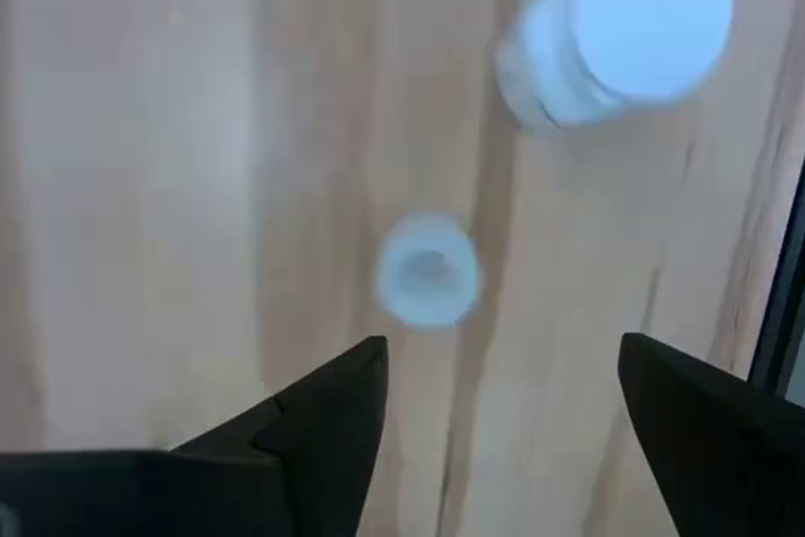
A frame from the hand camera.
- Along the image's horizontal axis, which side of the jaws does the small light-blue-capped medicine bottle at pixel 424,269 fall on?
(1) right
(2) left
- 2
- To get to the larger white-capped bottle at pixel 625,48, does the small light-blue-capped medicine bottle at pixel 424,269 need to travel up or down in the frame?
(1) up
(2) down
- 1
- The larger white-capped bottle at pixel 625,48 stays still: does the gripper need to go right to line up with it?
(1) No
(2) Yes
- 2
